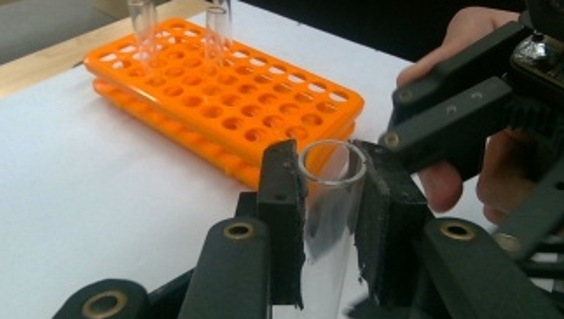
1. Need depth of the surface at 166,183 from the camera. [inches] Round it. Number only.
12
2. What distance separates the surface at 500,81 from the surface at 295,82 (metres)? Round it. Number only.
0.23
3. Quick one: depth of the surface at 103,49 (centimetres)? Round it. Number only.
37
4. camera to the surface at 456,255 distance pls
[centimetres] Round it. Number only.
7
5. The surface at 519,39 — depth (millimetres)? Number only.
145
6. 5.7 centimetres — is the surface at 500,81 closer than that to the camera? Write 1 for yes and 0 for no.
0
